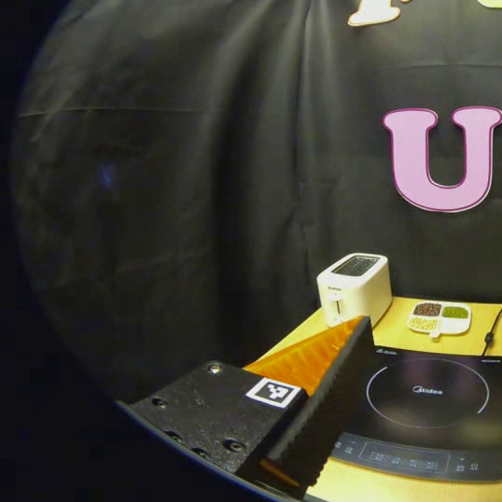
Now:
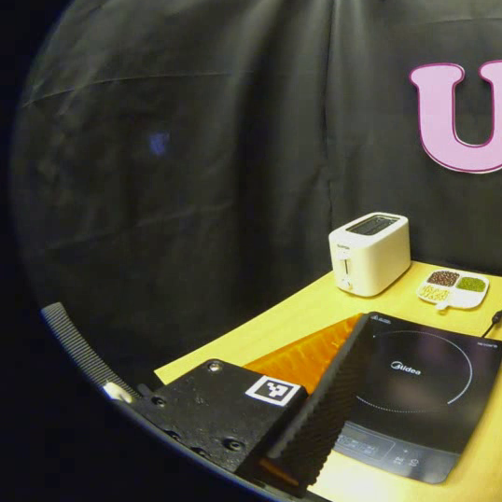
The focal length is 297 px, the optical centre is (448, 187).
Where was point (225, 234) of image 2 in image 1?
[206, 280]
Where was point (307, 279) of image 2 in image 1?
[293, 320]
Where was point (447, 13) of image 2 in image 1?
[419, 58]
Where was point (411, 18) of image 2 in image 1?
[384, 61]
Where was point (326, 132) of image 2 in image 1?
[296, 173]
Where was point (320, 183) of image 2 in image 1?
[293, 224]
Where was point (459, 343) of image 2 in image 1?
[465, 363]
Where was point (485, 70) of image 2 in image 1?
[458, 116]
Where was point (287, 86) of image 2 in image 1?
[259, 126]
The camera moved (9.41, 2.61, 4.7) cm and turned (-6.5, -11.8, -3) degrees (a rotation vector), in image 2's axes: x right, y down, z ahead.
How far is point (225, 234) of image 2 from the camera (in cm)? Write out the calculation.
Match in image 1: (206, 280)
Lens distortion: too large to triangulate
Estimated depth ≈ 60.1 cm
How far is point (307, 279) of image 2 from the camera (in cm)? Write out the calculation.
Match in image 1: (293, 320)
Lens distortion: too large to triangulate
Estimated depth ≈ 82.9 cm
